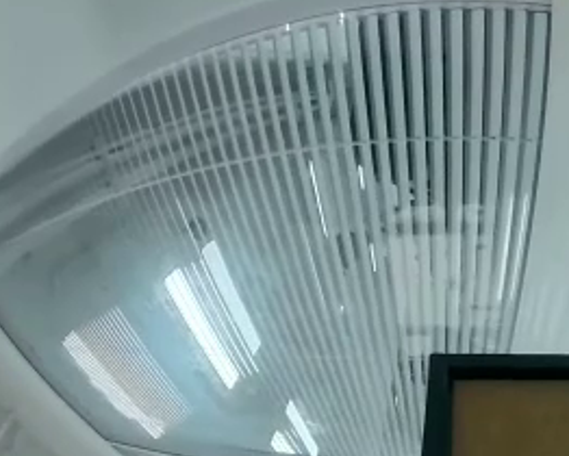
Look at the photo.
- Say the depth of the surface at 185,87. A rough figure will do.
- 538 millimetres or so.
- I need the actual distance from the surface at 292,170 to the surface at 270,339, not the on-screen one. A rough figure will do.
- Around 353 millimetres.
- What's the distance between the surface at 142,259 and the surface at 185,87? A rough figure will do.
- Best guess: 352 millimetres.
